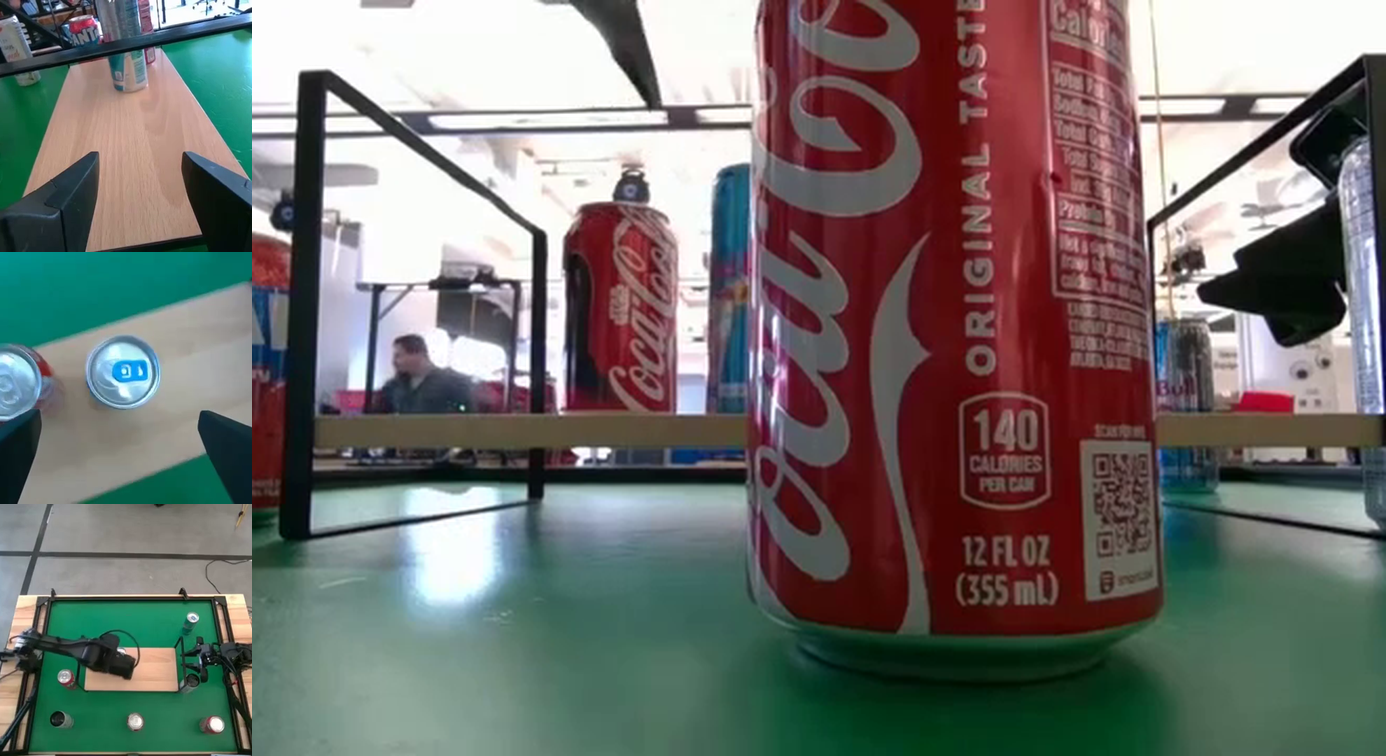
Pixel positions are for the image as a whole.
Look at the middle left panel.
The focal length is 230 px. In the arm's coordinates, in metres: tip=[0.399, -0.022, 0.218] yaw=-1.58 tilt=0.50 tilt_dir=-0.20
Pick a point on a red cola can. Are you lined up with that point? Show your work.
Red cola can: pixel (3, 385)
Going straight down, the gripper lands at: (93, 415)
Error right in the image: about -0.074 m
Error up in the image: about 0.022 m
Image right, in the arm's axes = (cos(yaw), sin(yaw)) = (cos(-1.58), sin(-1.58)) = (-0.009, -1.000)
Image up, in the arm's axes = (-sin(yaw), cos(yaw)) = (1.000, -0.009)
Move = error right * image right + error up * image up = -0.074 * (-0.009, -1.000) + 0.022 * (1.000, -0.009) = (0.023, 0.074) m
New position = tip + move = (0.399, -0.022) + (0.023, 0.074) = (0.422, 0.052) m
Length of the move = sqrt(0.023^2 + 0.074^2) = 0.077 m
Lined up (within 0.02 m)? 0.077 >= 0.02, so no
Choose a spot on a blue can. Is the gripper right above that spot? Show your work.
Blue can: pixel (123, 372)
Going straight down, the gripper lands at: (93, 415)
Error right in the image: about 0.010 m
Error up in the image: about 0.030 m
Image right, in the arm's axes = (cos(yaw), sin(yaw)) = (cos(-1.58), sin(-1.58)) = (-0.009, -1.000)
Image up, in the arm's axes = (-sin(yaw), cos(yaw)) = (1.000, -0.009)
Move = error right * image right + error up * image up = 0.010 * (-0.009, -1.000) + 0.030 * (1.000, -0.009) = (0.030, -0.010) m
New position = tip + move = (0.399, -0.022) + (0.030, -0.010) = (0.429, -0.032) m
Length of the move = sqrt(0.030^2 + (-0.010)^2) = 0.032 m
Lined up (within 0.02 m)? 0.032 >= 0.02, so no
